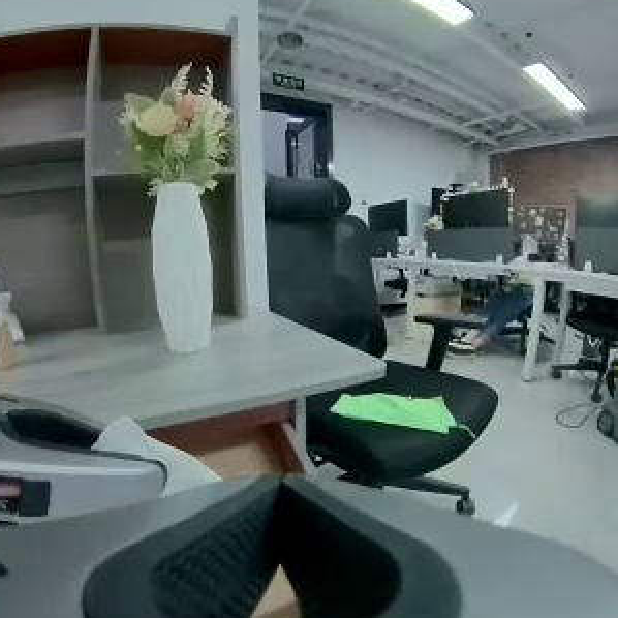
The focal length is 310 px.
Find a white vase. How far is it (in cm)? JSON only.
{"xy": [182, 265], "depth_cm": 35.9}
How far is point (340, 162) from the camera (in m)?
3.557
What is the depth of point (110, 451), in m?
0.140
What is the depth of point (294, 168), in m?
3.971
